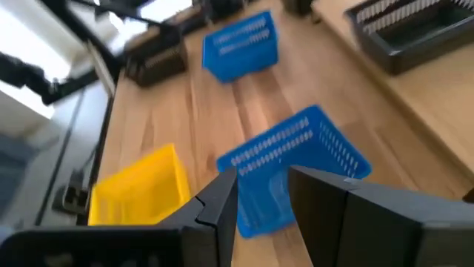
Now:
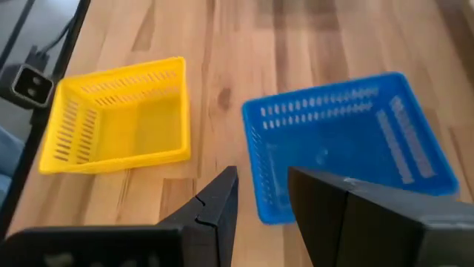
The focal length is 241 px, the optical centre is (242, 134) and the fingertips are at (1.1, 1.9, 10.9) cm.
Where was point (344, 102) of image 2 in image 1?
[292, 135]
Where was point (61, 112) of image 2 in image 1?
[97, 208]
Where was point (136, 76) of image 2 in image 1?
[144, 166]
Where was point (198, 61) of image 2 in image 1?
[187, 143]
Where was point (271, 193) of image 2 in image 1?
[251, 221]
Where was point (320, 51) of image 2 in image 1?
[271, 107]
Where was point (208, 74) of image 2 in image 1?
[196, 150]
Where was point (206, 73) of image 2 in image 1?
[194, 150]
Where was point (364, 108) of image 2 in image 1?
[308, 136]
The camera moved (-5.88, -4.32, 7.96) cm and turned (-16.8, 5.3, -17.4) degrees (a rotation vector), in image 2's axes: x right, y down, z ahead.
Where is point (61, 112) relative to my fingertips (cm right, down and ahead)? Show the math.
Same point in image 1: (97, 208)
Lens distortion: small
Corrected for the turn = (97, 208) rotated by (16.8, -5.3, 17.4) degrees = (63, 87)
Disparity in y = 87 - 112 = -25 px
Pixels from centre = 87 - 134 = -47 px
Depth = (focal length · move down - pixels from centre · move ahead) / disparity = (241 · (-4.32) - (-47) · 7.96) / (-25) = (-1041.12 - (-374.12)) / (-25) = -667 / (-25) = 26.7 cm
Right of the camera ≈ -20.4 cm
Down from the camera ≈ -2.4 cm
Offset = (right, down, depth) - fingertips = (-20.4, -2.4, 26.7) - (1.1, 1.9, 10.9) = (-21.5, -4.3, 15.8) cm
If I closed now, would that point be between the fingertips? no
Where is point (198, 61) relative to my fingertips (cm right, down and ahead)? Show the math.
Same point in image 1: (187, 143)
Lens distortion: small
Corrected for the turn = (187, 143) rotated by (16.8, -5.3, 17.4) degrees = (171, 49)
Disparity in x = 171 - 198 = -27 px
Pixels from centre = 171 - 242 = -71 px
Depth = (focal length · move right - pixels from centre · move ahead) / disparity = (241 · (-5.88) - (-71) · 7.96) / (-27) = (-1417.08 - (-565.16)) / (-27) = -851.92 / (-27) = 31.6 cm
Right of the camera = (x - centre x) · depth / focal length = (198 - 242) · 31.6 / 241 = -5.8 cm
Down from the camera = (y - centre y) · depth / focal length = (61 - 134) · 31.6 / 241 = -9.6 cm
Offset = (right, down, depth) - fingertips = (-5.8, -9.6, 31.6) - (1.1, 1.9, 10.9) = (-6.9, -11.5, 20.7) cm
If I closed now, would that point be between the fingertips? no
